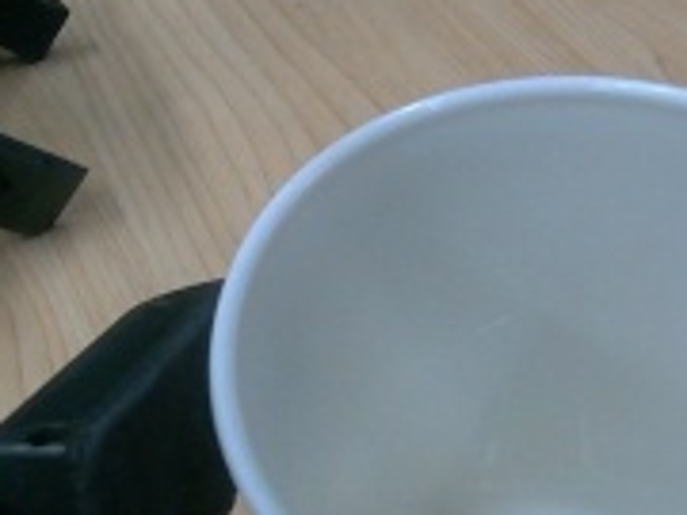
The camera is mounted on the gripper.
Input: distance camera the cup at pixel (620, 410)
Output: Approximately 4.6 in
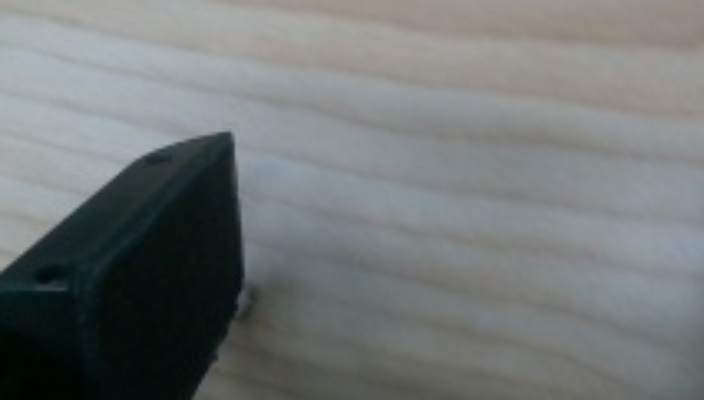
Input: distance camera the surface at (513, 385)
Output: Approximately 3.9 in
